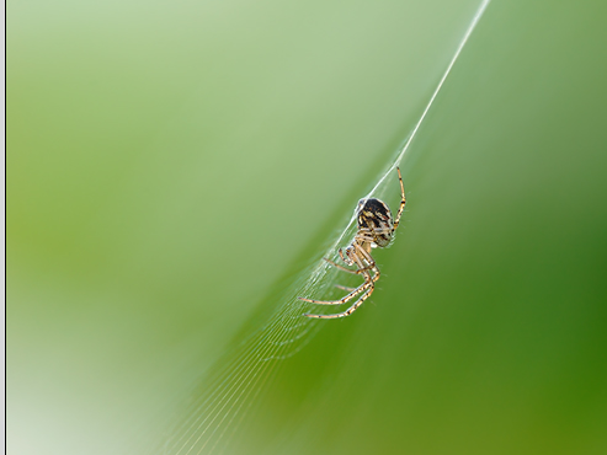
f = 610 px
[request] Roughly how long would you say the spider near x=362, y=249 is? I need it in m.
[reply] Around 0.014 m long.
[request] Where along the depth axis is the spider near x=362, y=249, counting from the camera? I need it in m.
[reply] Approximately 0.054 m.
